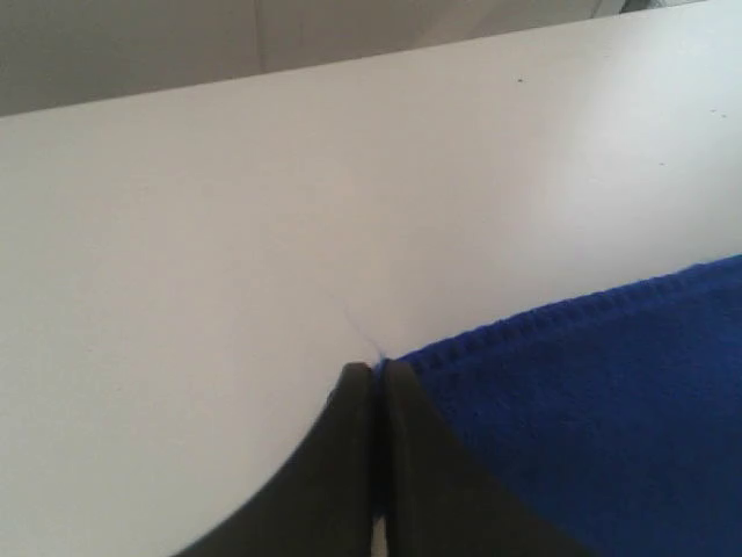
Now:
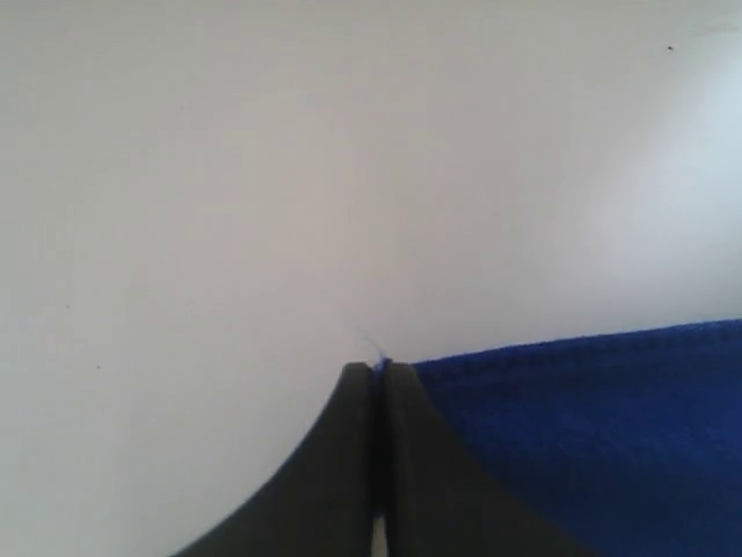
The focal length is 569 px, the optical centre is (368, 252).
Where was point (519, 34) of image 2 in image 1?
[409, 72]
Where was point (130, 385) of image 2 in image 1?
[140, 395]
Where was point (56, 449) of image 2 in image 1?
[96, 447]
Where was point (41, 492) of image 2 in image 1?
[90, 477]
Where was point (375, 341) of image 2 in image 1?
[314, 338]
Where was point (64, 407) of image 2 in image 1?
[96, 417]
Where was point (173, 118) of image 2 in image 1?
[140, 188]
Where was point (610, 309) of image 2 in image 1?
[486, 287]
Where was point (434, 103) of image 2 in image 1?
[344, 143]
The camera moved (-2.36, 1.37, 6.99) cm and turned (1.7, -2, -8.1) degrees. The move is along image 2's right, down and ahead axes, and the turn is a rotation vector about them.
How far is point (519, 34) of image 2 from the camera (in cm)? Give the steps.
Same point in image 1: (409, 72)
Lens distortion: small
Corrected for the turn = (409, 72) rotated by (-1.7, 2, 8.1) degrees = (452, 99)
Shift in x = 452 - 519 = -67 px
Pixels from centre = 452 - 368 = 84 px
Depth = (focal length * move right - pixels from centre * move ahead) / shift = (569 * (-2.36) - 84 * 6.99) / (-67) = (-1342.84 - 587.16) / (-67) = -1930 / (-67) = 28.8 cm
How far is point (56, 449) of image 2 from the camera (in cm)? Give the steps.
Same point in image 1: (96, 447)
Lens distortion: small
Corrected for the turn = (96, 447) rotated by (-1.7, 2, 8.1) degrees = (92, 424)
Shift in x = 92 - 56 = 36 px
Pixels from centre = 92 - 368 = -276 px
Depth = (focal length * move right - pixels from centre * move ahead) / shift = (569 * (-2.36) - (-276) * 6.99) / 36 = (-1342.84 - (-1929.24)) / 36 = 586.4 / 36 = 16.3 cm
